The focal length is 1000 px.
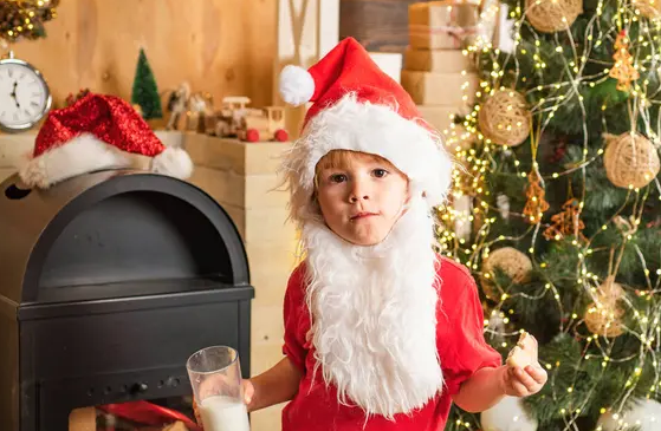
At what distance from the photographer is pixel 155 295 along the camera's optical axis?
2519mm

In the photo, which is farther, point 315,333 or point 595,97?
point 595,97

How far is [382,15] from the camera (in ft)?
12.4

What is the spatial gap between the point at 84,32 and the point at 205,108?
1.55 ft

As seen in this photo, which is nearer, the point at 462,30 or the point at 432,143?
the point at 432,143

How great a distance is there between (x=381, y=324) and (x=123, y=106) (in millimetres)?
1196

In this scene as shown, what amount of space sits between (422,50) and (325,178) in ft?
5.71

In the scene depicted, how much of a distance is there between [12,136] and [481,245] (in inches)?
57.9

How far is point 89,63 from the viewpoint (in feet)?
11.0

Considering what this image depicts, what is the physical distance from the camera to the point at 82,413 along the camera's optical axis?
253 centimetres

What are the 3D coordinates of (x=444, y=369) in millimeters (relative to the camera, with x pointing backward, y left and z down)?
(-1869, -212, 287)

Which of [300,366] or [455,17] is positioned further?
[455,17]

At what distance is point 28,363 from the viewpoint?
2.37 metres

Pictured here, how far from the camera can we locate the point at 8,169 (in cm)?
309

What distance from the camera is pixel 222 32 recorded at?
3537mm

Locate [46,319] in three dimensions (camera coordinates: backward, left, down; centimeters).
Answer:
(-238, 68, 25)

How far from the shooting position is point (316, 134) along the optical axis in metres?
1.85

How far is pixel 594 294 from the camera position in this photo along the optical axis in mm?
2841

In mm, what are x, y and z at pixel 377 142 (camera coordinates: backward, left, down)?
(-1812, -86, -133)

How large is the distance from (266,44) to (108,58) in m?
0.57

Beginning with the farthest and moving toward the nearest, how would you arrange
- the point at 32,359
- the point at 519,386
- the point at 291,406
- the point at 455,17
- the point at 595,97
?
the point at 455,17 > the point at 595,97 > the point at 32,359 > the point at 291,406 > the point at 519,386

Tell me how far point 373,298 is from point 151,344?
889mm

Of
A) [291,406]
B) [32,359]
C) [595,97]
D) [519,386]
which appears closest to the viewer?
[519,386]
